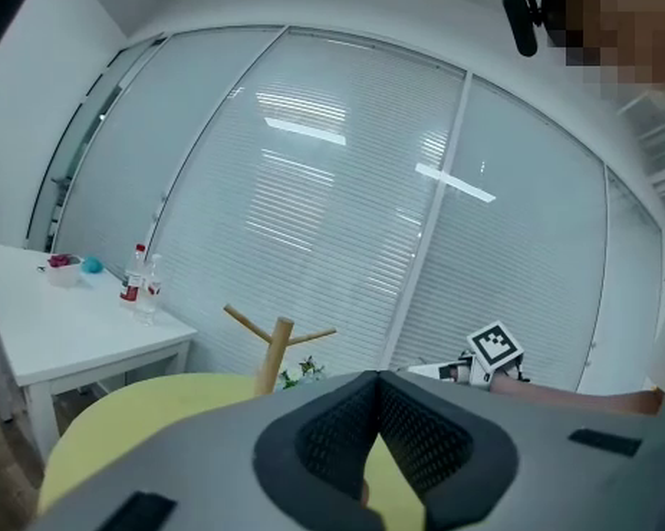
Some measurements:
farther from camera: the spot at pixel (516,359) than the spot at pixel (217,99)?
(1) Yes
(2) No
2
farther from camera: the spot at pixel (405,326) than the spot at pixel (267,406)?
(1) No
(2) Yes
2
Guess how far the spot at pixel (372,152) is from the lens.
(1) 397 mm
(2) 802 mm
2
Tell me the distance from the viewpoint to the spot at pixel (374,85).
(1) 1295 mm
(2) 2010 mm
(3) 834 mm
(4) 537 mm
3
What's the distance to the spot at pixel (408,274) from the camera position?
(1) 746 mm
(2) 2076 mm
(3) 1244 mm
1
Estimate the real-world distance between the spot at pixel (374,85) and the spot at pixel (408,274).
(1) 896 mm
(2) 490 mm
1
